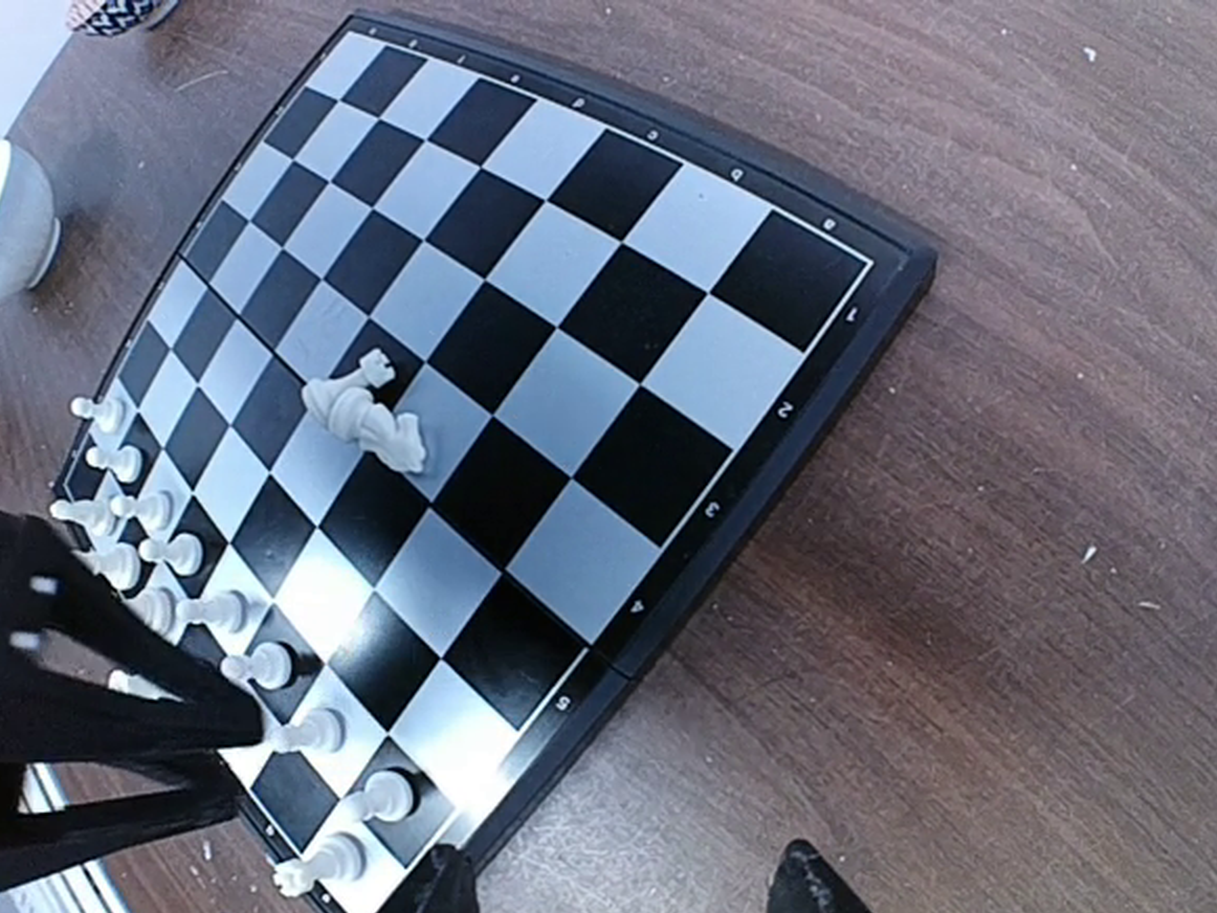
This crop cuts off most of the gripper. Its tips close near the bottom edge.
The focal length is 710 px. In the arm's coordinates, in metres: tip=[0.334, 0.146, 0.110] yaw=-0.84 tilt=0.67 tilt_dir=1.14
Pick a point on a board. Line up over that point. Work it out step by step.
Board: at (627, 308)
Where the gripper would land: (728, 761)
Error right in the picture ~ -0.020 m
Error up in the picture ~ 0.126 m
Picture right, in the arm's axes = (cos(yaw), sin(yaw)) = (cos(-0.84), sin(-0.84)) = (0.667, -0.745)
Picture up, in the arm's axes = (-sin(yaw), cos(yaw)) = (0.745, 0.667)
Move = error right * picture right + error up * picture up = -0.020 * (0.667, -0.745) + 0.126 * (0.745, 0.667) = (0.081, 0.099) m
New position = tip + move = (0.334, 0.146) + (0.081, 0.099) = (0.415, 0.245) m
Length of the move = sqrt(0.081**2 + 0.099**2) = 0.128 m
Lined up already (within 0.02 m)? 0.128 >= 0.02, so no
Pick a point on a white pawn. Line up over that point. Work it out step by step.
White pawn: at (338, 857)
Where the gripper would land: (728, 761)
Error right in the picture ~ -0.118 m
Error up in the picture ~ -0.036 m
Picture right, in the arm's axes = (cos(yaw), sin(yaw)) = (cos(-0.84), sin(-0.84)) = (0.667, -0.745)
Picture up, in the arm's axes = (-sin(yaw), cos(yaw)) = (0.745, 0.667)
Move = error right * picture right + error up * picture up = -0.118 * (0.667, -0.745) + (-0.036) * (0.745, 0.667) = (-0.106, 0.064) m
New position = tip + move = (0.334, 0.146) + (-0.106, 0.064) = (0.228, 0.210) m
Length of the move = sqrt((-0.106)**2 + 0.064**2) = 0.124 m
Lined up already (within 0.02 m)? 0.124 >= 0.02, so no
